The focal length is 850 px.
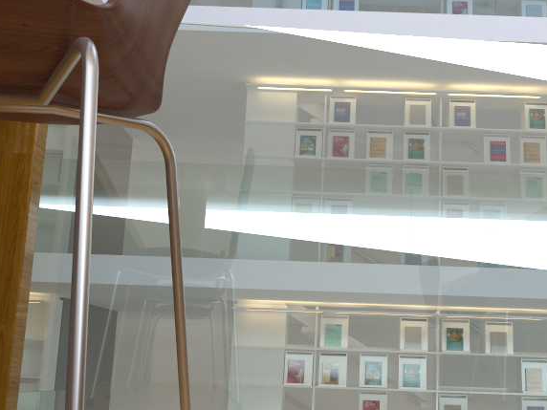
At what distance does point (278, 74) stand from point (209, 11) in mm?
5463

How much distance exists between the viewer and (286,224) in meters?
1.61

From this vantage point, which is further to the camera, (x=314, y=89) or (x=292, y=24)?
(x=292, y=24)

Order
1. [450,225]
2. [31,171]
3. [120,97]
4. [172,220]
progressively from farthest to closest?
[450,225]
[31,171]
[172,220]
[120,97]

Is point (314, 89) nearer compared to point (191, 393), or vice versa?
point (191, 393)

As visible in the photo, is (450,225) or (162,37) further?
(450,225)

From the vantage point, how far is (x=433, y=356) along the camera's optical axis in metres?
1.56

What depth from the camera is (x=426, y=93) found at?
1653mm

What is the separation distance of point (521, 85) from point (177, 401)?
0.90 metres

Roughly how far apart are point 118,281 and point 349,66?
60cm

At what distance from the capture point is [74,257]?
1.99 feet

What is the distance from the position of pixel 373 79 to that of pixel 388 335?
0.50m

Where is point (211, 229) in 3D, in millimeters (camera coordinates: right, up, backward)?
(-114, -46, -1604)

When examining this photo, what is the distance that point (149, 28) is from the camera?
83 centimetres

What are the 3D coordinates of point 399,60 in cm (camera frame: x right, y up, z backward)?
(25, 29, -167)

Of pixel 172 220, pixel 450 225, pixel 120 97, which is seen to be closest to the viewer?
pixel 120 97

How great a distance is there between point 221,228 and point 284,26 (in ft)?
17.9

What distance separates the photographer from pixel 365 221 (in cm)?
161

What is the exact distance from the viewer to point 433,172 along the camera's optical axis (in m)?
1.62

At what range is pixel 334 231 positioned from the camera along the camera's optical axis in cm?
160

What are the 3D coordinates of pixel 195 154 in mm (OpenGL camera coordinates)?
(-147, 97, -1633)

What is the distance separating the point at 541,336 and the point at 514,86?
1.63ft

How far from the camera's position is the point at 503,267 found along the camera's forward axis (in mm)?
1587
